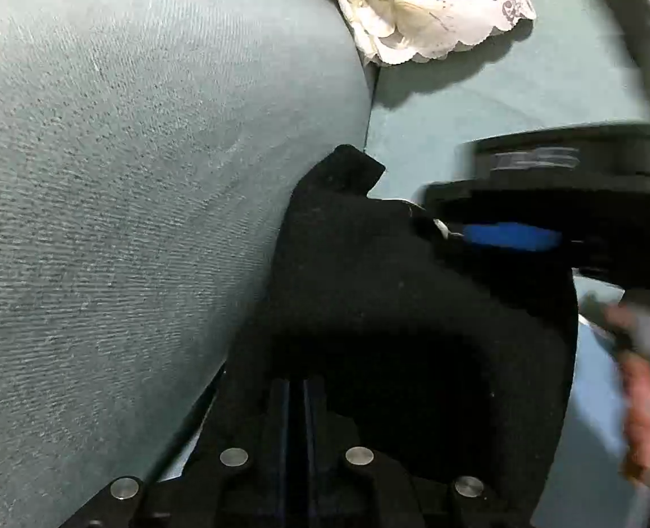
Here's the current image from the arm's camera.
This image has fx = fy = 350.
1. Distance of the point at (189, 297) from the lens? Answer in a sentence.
The point at (189, 297) sits about 5.2 inches away.
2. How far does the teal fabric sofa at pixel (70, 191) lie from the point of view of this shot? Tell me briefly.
Somewhere near 2.9 inches.
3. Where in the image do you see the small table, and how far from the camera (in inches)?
I'd need a view that shows the small table, and this one doesn't.
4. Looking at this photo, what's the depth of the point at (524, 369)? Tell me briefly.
Approximately 5.4 inches.
